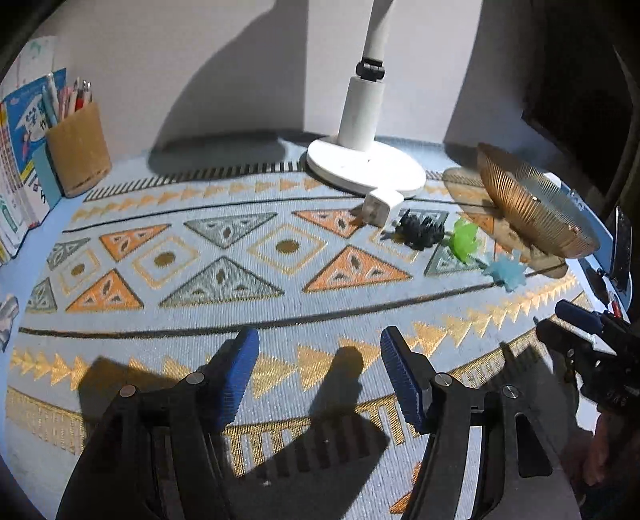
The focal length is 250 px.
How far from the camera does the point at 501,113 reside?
0.33 m

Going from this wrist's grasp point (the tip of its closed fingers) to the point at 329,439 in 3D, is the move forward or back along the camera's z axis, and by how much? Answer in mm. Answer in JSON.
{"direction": "back", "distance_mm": 29}

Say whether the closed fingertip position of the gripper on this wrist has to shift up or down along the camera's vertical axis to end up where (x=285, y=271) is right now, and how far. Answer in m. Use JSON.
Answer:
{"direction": "up", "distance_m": 0.032}

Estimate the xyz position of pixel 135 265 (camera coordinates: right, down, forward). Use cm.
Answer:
(-14.3, -0.1, 15.6)

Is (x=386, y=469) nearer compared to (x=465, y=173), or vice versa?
(x=386, y=469)

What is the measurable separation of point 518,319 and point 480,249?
0.286 feet

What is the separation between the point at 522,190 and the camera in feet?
0.65

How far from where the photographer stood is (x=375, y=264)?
7.32 inches

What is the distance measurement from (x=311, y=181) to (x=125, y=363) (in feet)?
0.79

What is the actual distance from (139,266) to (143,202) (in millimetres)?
99

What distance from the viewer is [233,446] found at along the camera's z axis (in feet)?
0.30

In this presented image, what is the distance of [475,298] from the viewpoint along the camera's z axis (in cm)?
17.5

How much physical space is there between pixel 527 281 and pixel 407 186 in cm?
17.8

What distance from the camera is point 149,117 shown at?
24.9 centimetres

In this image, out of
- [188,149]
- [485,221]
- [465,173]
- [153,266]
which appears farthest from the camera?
[465,173]

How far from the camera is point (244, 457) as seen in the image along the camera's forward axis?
89mm

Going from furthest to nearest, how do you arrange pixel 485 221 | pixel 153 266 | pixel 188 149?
pixel 188 149
pixel 485 221
pixel 153 266

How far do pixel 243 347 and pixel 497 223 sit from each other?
34.2cm

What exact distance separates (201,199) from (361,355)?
202 millimetres

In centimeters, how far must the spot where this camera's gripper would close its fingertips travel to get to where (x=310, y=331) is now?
1.3

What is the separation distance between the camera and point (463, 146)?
39.3 cm

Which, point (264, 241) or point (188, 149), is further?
point (188, 149)

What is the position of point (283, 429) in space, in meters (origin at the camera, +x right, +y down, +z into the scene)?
(-0.017, 0.081, 0.103)

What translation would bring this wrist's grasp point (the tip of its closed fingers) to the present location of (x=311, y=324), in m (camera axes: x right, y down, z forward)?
(-0.003, 0.000, 0.016)

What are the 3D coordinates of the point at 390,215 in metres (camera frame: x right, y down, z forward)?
(0.064, -0.046, 0.206)

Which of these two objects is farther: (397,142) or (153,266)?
(397,142)

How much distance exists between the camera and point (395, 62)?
0.856 ft
